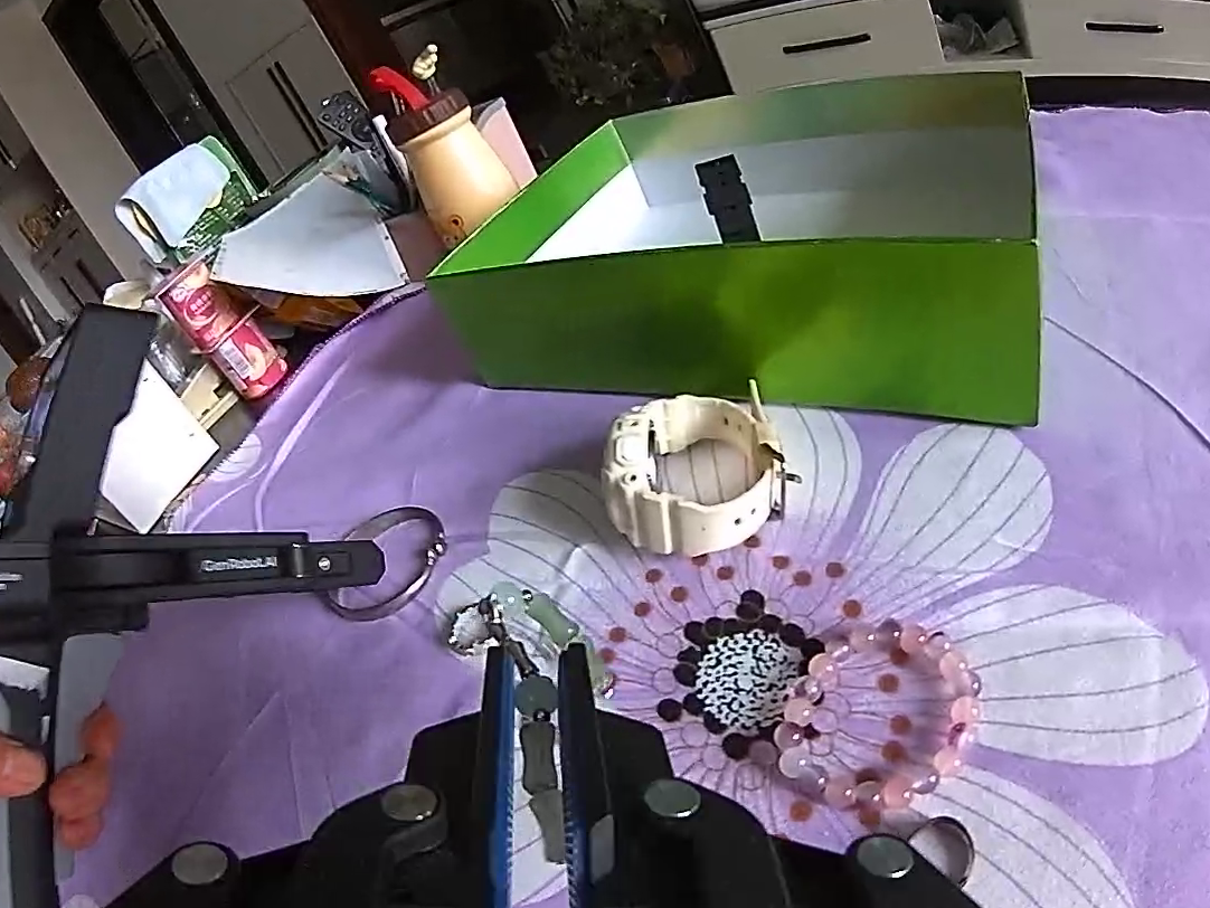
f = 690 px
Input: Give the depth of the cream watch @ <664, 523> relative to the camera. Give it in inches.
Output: roughly 9 in
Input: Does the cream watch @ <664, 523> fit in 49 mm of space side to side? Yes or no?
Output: no
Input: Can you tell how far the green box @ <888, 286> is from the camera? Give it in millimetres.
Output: roughly 195 mm
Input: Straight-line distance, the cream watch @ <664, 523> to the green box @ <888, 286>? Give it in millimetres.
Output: roughly 108 mm
